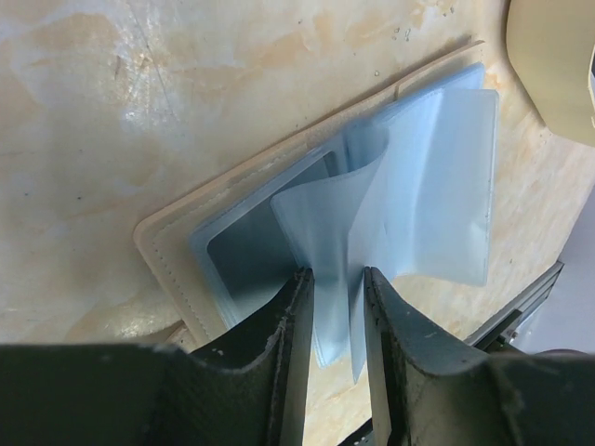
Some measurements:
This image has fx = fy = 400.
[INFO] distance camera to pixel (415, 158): 7 inches
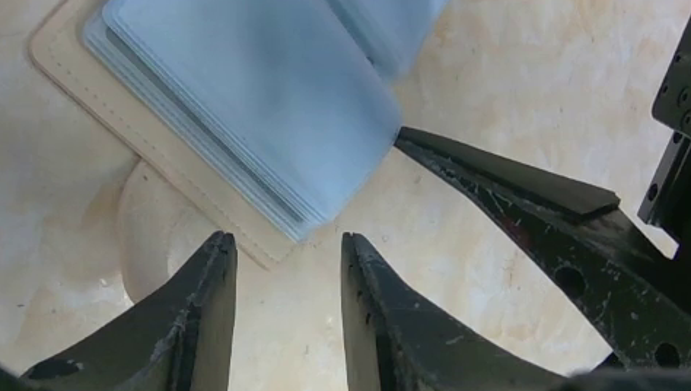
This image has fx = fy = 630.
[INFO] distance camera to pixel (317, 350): 9 inches
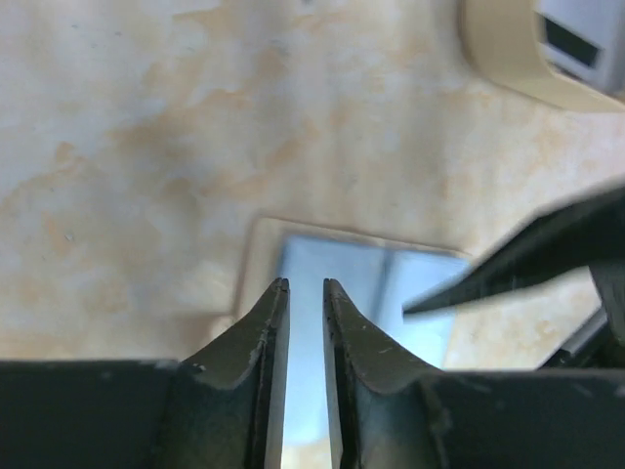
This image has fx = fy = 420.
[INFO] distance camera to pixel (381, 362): 3 inches
